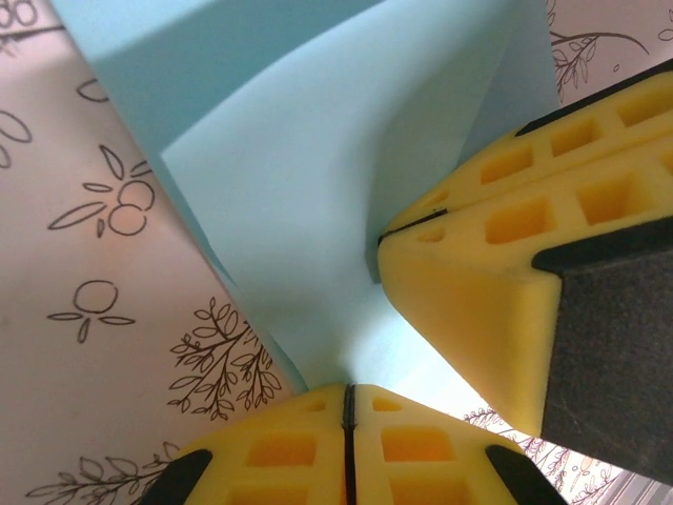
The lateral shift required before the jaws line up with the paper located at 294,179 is 1.0 centimeters to the left.
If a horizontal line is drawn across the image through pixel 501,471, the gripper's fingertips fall above it.
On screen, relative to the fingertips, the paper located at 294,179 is higher.
